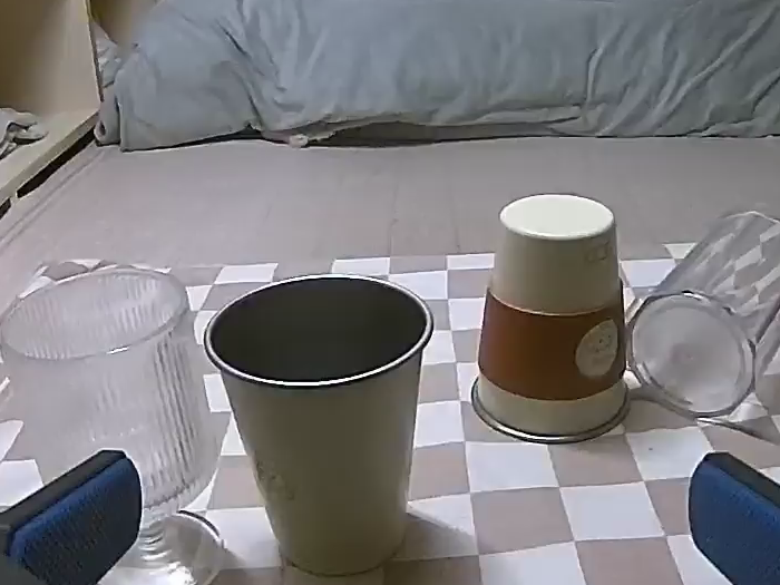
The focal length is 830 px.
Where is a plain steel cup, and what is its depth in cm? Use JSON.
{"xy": [290, 395], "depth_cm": 27.4}
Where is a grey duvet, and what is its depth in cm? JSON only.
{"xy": [518, 2], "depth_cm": 113.2}
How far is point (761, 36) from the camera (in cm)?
114.7
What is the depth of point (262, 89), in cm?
110.0
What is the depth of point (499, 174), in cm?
100.7
